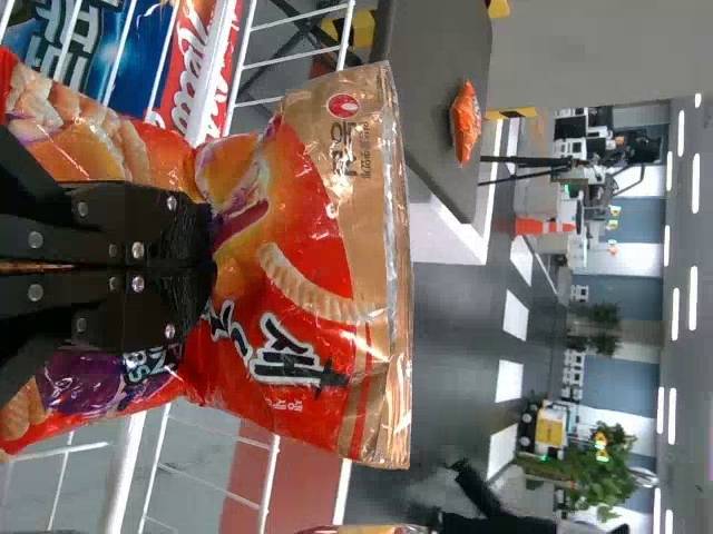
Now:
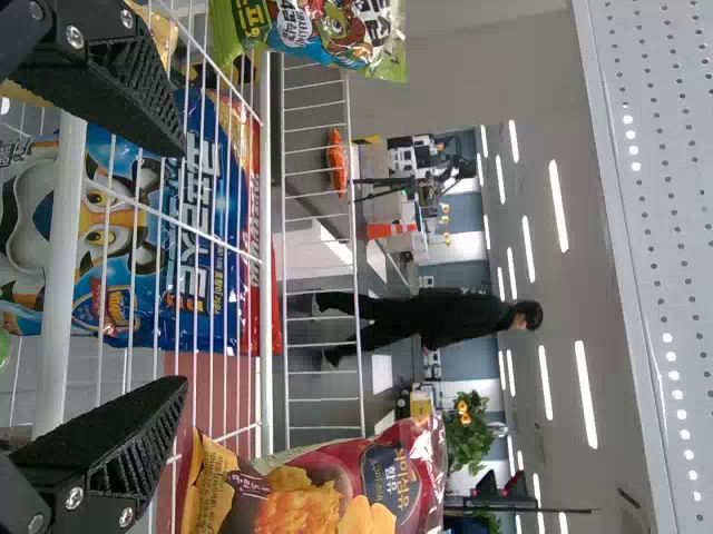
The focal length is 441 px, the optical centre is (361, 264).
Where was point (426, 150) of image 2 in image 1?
[601, 143]
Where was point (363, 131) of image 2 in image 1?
[515, 100]
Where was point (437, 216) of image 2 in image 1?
[604, 220]
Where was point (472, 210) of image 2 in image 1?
[651, 219]
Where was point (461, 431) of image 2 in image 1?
[595, 468]
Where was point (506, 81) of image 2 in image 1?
out of view
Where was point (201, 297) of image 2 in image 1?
hidden
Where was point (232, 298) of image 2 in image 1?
hidden
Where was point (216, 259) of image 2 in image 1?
hidden
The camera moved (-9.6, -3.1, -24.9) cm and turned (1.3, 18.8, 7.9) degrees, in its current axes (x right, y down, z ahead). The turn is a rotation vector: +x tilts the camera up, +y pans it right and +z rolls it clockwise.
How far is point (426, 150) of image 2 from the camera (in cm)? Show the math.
Same point in image 1: (601, 143)
Lens distortion: small
Without the rotation = (601, 143) rotated by (-1.3, -18.8, -7.9) degrees = (421, 147)
Disparity in x = 421 - 426 = -5 px, too small to triangulate
Estimated depth ≈ 788.6 cm
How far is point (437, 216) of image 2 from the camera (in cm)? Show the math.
Same point in image 1: (604, 220)
Lens distortion: small
Without the rotation = (604, 220) rotated by (-1.3, -18.8, -7.9) degrees = (433, 214)
Disparity in x = 433 - 437 = -4 px, too small to triangulate
Estimated depth ≈ 844.2 cm
